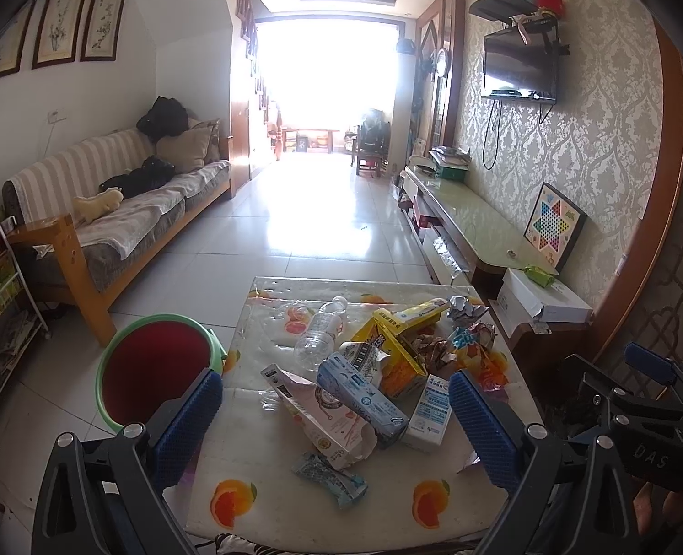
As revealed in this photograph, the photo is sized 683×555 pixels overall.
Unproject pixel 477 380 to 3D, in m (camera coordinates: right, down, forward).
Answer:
(0.215, 0.159, 0.385)

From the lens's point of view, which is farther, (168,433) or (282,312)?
(282,312)

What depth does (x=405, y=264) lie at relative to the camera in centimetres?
163.3

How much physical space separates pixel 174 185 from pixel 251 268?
76.4 cm

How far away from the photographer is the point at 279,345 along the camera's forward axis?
1.551ft

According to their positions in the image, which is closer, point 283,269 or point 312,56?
point 283,269

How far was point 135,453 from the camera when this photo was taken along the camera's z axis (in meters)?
0.050

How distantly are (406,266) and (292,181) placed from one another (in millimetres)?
1919

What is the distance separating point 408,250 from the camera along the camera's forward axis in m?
1.785

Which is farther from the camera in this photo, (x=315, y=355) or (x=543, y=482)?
(x=315, y=355)

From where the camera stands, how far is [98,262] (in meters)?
0.817

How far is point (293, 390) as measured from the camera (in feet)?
1.119

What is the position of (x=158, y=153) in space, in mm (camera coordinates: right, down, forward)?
(-1451, -1020, 1755)

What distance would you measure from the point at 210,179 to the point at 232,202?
19.91 inches

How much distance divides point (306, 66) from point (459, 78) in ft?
8.578

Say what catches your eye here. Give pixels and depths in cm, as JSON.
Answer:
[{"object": "white milk carton", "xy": [430, 412], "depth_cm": 34.0}, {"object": "blue wrapper", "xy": [329, 481], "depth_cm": 26.7}, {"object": "striped sofa", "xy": [116, 215], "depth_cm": 110.9}, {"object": "pink paper bag", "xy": [322, 421], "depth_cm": 31.9}, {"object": "low table", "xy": [290, 503], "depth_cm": 25.1}, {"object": "blue toothpaste box", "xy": [359, 401], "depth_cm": 33.9}]

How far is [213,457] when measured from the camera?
28.7 cm

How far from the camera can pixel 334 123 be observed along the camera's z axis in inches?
172.88
